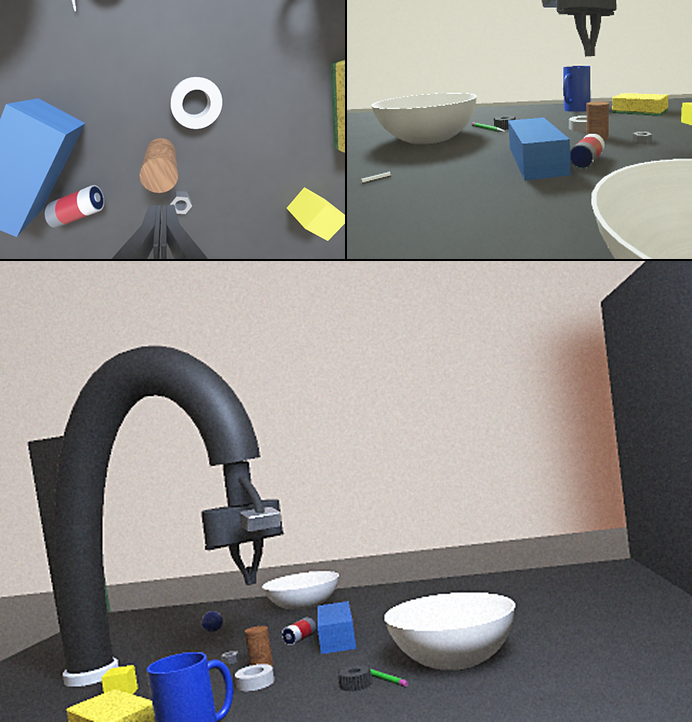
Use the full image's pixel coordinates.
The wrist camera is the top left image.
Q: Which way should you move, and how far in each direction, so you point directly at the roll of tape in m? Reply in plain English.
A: Depth aside, aligning with the roll of tape needs a move of 0.05 m right and 0.04 m up.
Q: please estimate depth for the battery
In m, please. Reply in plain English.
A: The battery has a depth from the camera of 0.23 m.
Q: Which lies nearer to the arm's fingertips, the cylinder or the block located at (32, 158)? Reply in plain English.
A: Of the two candidates, the cylinder and the block located at (32, 158), the one nearest the TCP is the cylinder.
